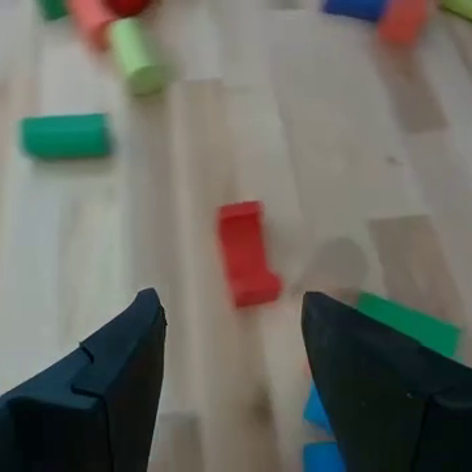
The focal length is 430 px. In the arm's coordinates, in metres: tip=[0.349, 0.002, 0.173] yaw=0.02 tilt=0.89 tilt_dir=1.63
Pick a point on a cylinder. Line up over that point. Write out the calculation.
Cylinder: at (142, 67)
Where the gripper would land: (227, 413)
Offset right in the image ≈ -0.056 m
Offset up in the image ≈ 0.244 m
Image right, in the arm's axes = (cos(yaw), sin(yaw)) = (cos(0.02), sin(0.02)) = (1.000, 0.020)
Image up, in the arm's axes = (-sin(yaw), cos(yaw)) = (-0.020, 1.000)
Move = offset right × image right + offset up × image up = -0.056 × (1.000, 0.020) + 0.244 × (-0.020, 1.000) = (-0.061, 0.243) m
Target = tip + move = (0.349, 0.002) + (-0.061, 0.243) = (0.288, 0.245) m
Distance to move = √((-0.061)² + 0.243²) = 0.251 m
Lined up to begin with (within 0.02 m)? 0.251 ≥ 0.02, so no
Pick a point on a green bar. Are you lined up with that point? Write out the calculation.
Green bar: at (435, 333)
Where the gripper would land: (227, 413)
Offset right in the image ≈ 0.126 m
Offset up in the image ≈ 0.041 m
Image right, in the arm's axes = (cos(yaw), sin(yaw)) = (cos(0.02), sin(0.02)) = (1.000, 0.020)
Image up, in the arm's axes = (-sin(yaw), cos(yaw)) = (-0.020, 1.000)
Move = offset right × image right + offset up × image up = 0.126 × (1.000, 0.020) + 0.041 × (-0.020, 1.000) = (0.125, 0.044) m
Target = tip + move = (0.349, 0.002) + (0.125, 0.044) = (0.474, 0.046) m
Distance to move = √(0.125² + 0.044²) = 0.133 m
Lined up (within 0.02 m)? 0.133 ≥ 0.02, so no
